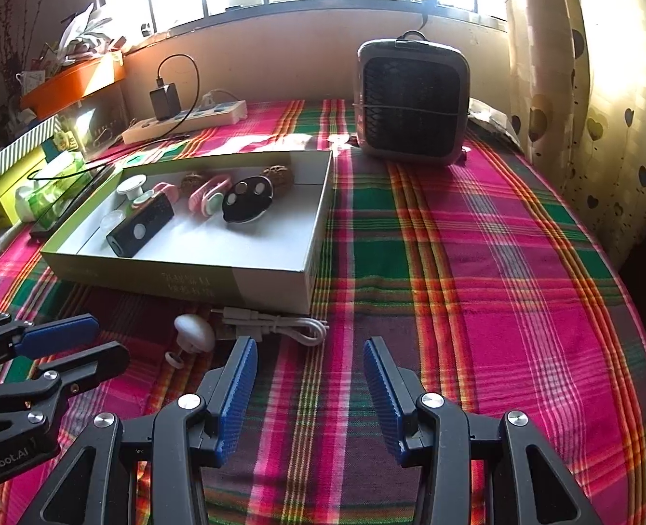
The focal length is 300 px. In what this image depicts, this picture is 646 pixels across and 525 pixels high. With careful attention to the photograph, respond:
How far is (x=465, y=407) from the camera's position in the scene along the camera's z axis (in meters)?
0.122

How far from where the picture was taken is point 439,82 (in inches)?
8.82

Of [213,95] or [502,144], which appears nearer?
[502,144]

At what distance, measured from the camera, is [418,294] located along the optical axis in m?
0.175

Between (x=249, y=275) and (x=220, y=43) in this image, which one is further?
(x=220, y=43)

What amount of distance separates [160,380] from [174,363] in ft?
0.052

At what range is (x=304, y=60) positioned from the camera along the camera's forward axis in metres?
0.490

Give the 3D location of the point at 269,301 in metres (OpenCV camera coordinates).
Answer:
(-0.029, 0.021, 0.160)

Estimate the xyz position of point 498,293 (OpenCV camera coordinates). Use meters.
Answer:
(0.116, 0.020, 0.171)

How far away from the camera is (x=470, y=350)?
145 millimetres

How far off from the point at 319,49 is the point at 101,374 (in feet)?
1.992

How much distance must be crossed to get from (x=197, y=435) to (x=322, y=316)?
109 mm

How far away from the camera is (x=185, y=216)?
0.244m

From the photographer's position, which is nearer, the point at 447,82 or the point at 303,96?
the point at 447,82

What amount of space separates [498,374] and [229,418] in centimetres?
13.7

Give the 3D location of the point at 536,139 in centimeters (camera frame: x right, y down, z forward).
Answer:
(30.7, -17.7, 31.6)

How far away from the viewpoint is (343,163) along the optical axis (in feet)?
0.985

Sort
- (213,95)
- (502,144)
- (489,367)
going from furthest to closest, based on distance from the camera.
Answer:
(213,95)
(502,144)
(489,367)

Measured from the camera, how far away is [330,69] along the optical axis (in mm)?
498

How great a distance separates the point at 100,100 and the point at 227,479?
2.402 ft

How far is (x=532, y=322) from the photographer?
15.3 cm

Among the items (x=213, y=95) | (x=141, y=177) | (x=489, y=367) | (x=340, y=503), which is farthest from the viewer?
(x=213, y=95)
